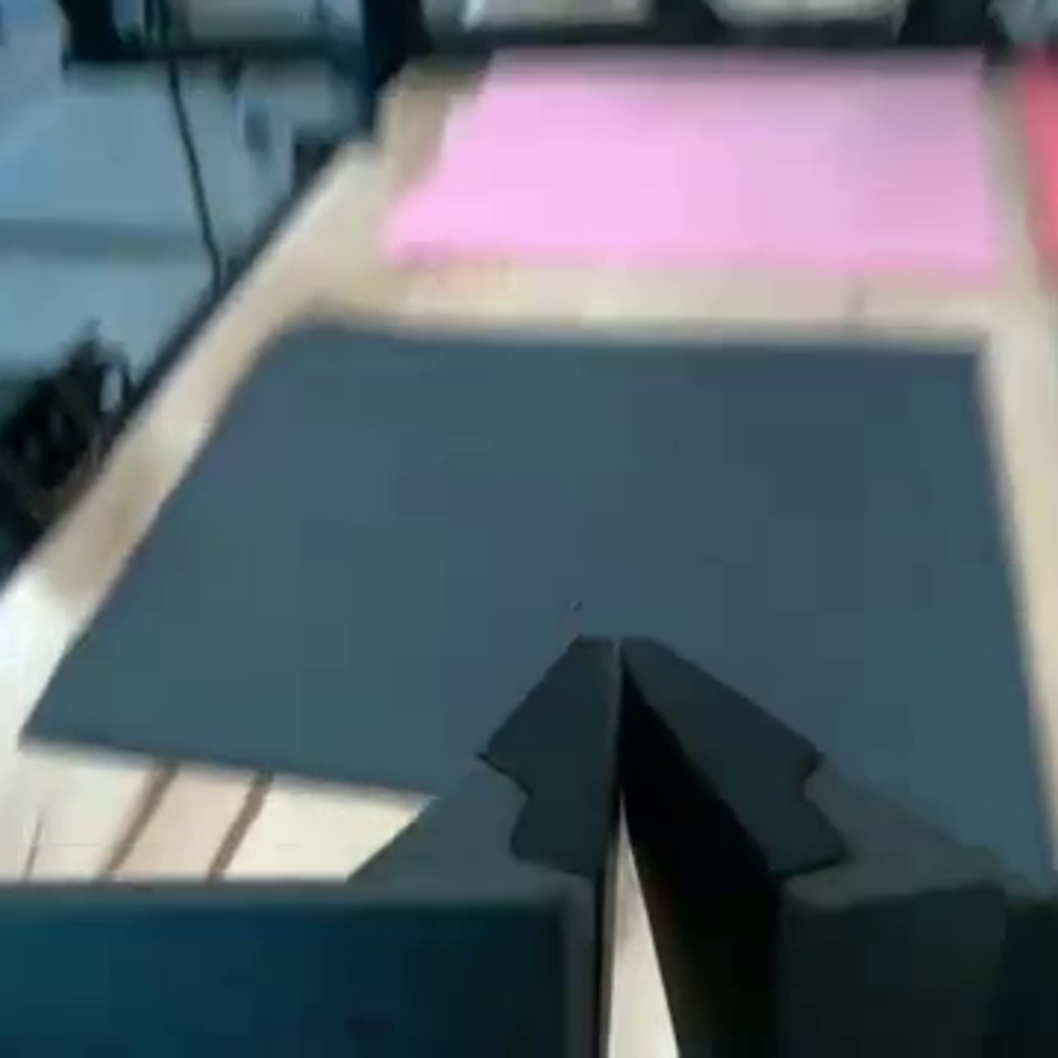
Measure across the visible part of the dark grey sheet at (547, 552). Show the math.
True size ≈ 32.0 cm
Endpoints: (169, 503), (1014, 614)
Apparent size = √((1014 − 169)² + (614 − 503)²) = 852 px
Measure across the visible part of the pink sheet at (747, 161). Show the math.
True size ≈ 32.2 cm
Endpoints: (441, 152), (985, 169)
Apparent size = √((985 − 441)² + (169 − 152)²) = 544 px
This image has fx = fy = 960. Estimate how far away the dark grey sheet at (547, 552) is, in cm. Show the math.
Depth = focal length × true size / apparent size = 960 × 32.0 / 852 = 36.1 cm
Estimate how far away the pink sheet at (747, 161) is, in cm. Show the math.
Depth = focal length × true size / apparent size = 960 × 32.2 / 544 = 56.8 cm
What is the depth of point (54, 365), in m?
0.387
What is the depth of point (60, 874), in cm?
28.0
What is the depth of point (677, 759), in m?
0.077
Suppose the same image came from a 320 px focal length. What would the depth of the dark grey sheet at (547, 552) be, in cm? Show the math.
Depth = focal length × true size / apparent size = 320 × 32.0 / 852 = 12.0 cm
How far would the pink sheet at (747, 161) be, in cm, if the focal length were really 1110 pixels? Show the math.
Depth = focal length × true size / apparent size = 1110 × 32.2 / 544 = 65.7 cm
